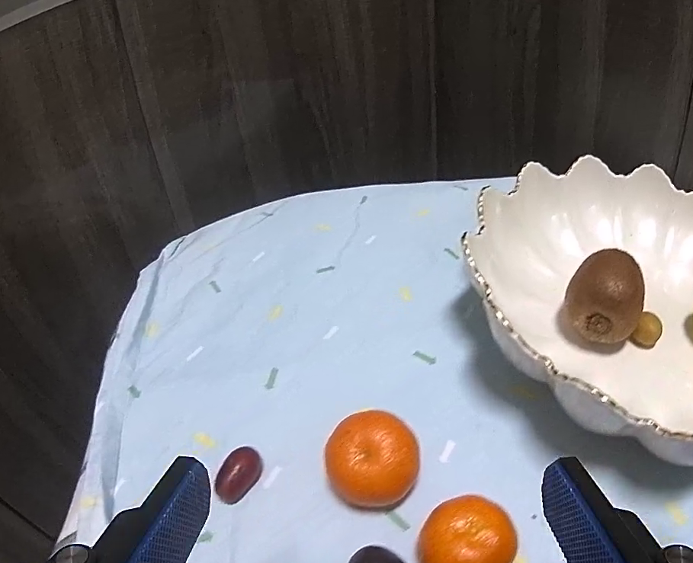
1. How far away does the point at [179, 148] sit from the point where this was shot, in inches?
18.9 in
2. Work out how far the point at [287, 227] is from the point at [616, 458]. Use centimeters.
33.3 cm
